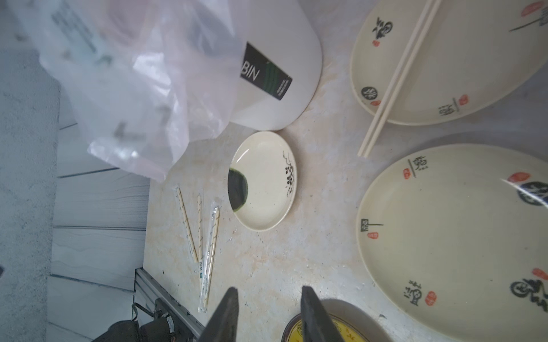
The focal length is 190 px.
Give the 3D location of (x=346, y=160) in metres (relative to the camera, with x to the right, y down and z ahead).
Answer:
(0.094, -0.024, 0.237)

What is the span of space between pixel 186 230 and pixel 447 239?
18.63 inches

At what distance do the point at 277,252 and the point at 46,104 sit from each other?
695 mm

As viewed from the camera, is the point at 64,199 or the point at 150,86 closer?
the point at 150,86

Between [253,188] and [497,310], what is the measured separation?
0.288 m

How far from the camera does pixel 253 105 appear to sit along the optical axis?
0.227 meters

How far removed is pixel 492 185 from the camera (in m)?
0.155

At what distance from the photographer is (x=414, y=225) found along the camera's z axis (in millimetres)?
188

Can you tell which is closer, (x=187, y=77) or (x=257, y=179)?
(x=187, y=77)

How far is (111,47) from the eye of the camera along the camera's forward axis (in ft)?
0.367

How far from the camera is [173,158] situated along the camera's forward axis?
0.585ft

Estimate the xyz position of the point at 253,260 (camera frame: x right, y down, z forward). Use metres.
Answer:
(-0.029, 0.126, 0.327)

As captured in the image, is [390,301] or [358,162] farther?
[358,162]

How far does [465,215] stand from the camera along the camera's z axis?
0.165 m

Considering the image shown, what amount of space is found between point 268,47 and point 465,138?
19.6cm

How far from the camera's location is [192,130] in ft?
0.518

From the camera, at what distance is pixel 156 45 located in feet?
0.362

